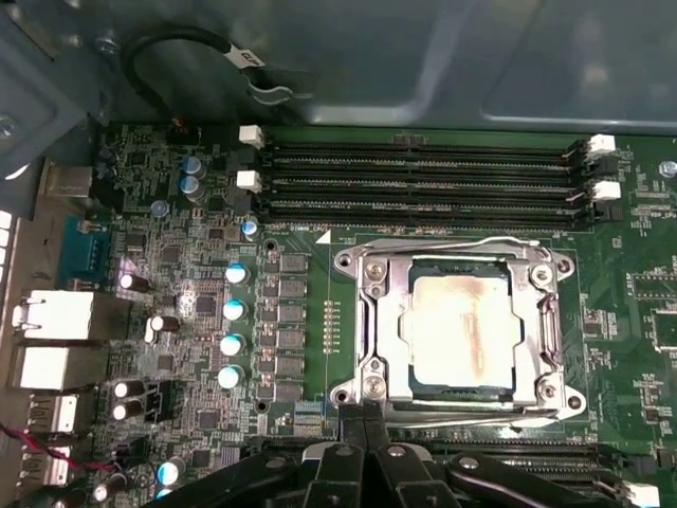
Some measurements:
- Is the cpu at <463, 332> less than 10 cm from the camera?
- No
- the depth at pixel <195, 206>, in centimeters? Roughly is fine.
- Approximately 18 cm
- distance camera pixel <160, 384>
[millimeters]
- Approximately 161 mm
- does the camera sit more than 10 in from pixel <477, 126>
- No
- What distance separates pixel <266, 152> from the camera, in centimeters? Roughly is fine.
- Approximately 17 cm
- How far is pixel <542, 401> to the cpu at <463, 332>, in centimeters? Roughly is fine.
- Approximately 4 cm
